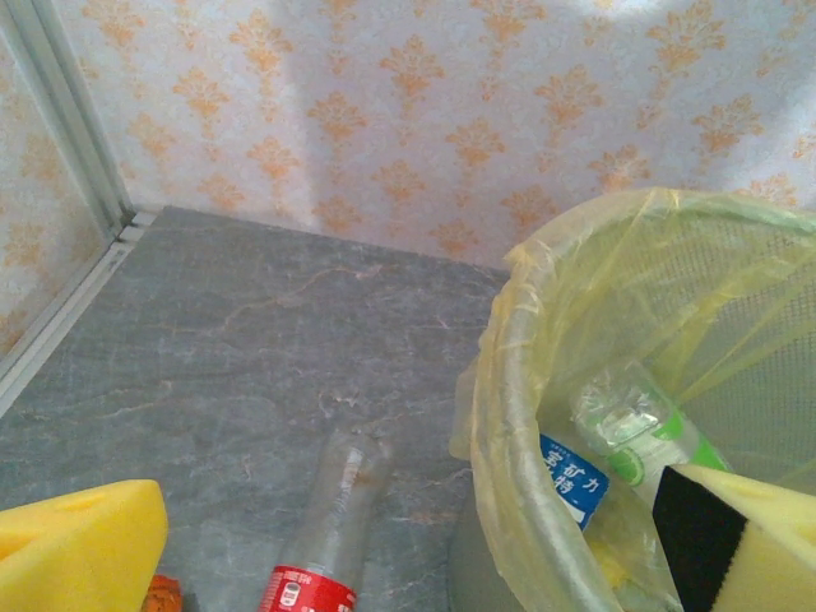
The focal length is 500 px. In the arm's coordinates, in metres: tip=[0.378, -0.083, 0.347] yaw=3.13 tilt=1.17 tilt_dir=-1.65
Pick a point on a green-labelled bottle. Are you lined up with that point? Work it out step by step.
Green-labelled bottle: pixel (631, 427)
Spot straight below the gripper: below the image
Error right in the image ≈ 0.168 m
Error up in the image ≈ 0.114 m
Image right, in the arm's axes = (cos(yaw), sin(yaw)) = (cos(3.13), sin(3.13)) = (-1.000, 0.012)
Image up, in the arm's axes = (-sin(yaw), cos(yaw)) = (-0.012, -1.000)
Move = error right · image right + error up · image up = 0.168 · (-1.000, 0.012) + 0.114 · (-0.012, -1.000) = (-0.169, -0.112) m
Target = tip + move = (0.378, -0.083) + (-0.169, -0.112) = (0.209, -0.195) m
Distance to move = √((-0.169)² + (-0.112)²) = 0.203 m
Lined up (within 0.02 m)? 0.203 ≥ 0.02, so no
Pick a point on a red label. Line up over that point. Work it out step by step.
Red label: pixel (309, 592)
Spot straight below the gripper: below the image
Error right in the image ≈ -0.028 m
Error up in the image ≈ 0.037 m
Image right, in the arm's axes = (cos(yaw), sin(yaw)) = (cos(3.13), sin(3.13)) = (-1.000, 0.012)
Image up, in the arm's axes = (-sin(yaw), cos(yaw)) = (-0.012, -1.000)
Move = error right · image right + error up · image up = -0.028 · (-1.000, 0.012) + 0.037 · (-0.012, -1.000) = (0.028, -0.037) m
Target = tip + move = (0.378, -0.083) + (0.028, -0.037) = (0.406, -0.120) m
Distance to move = √(0.028² + (-0.037)²) = 0.046 m
Already lined up (within 0.02 m)? 0.046 ≥ 0.02, so no
